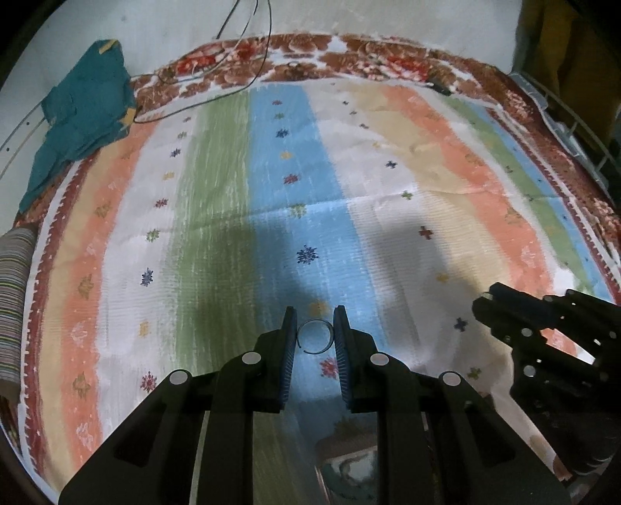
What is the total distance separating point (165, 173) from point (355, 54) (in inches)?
26.11

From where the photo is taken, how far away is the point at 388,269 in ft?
0.807

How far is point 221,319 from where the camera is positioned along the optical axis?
214mm

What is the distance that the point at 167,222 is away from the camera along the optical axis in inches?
10.50

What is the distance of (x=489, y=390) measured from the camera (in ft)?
0.568

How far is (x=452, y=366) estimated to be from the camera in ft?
0.636

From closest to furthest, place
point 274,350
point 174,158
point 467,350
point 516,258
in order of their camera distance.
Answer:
point 274,350 < point 467,350 < point 516,258 < point 174,158

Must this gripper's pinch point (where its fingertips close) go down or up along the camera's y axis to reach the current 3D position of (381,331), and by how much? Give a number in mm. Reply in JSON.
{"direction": "down", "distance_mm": 38}

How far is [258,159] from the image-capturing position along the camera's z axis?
326 mm

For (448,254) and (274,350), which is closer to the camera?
(274,350)

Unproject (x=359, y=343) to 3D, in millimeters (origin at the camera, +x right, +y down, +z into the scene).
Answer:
(19, 36, 94)

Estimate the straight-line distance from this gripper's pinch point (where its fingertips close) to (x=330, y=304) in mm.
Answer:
100

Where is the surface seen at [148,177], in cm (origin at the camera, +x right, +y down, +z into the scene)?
(-27.5, -13.1, 30.9)

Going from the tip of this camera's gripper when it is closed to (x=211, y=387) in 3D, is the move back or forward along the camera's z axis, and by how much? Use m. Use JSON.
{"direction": "back", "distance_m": 0.065}

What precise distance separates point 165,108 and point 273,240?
0.523 m

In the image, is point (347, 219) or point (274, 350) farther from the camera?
point (347, 219)

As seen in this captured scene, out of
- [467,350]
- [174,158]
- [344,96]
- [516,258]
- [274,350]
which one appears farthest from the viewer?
[344,96]

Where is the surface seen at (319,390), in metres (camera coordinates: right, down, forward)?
(0.004, 0.118, 0.188)

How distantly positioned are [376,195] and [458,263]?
134 mm

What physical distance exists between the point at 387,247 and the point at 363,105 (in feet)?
1.133

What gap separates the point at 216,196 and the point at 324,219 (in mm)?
147

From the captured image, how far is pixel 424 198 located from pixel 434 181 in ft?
0.152

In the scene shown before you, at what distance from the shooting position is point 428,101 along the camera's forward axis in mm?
466

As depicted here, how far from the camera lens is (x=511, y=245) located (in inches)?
10.46

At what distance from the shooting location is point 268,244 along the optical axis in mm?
260

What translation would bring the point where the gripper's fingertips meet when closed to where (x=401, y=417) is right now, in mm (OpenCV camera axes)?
(24, 9, -80)

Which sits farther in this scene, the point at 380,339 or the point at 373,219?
the point at 373,219
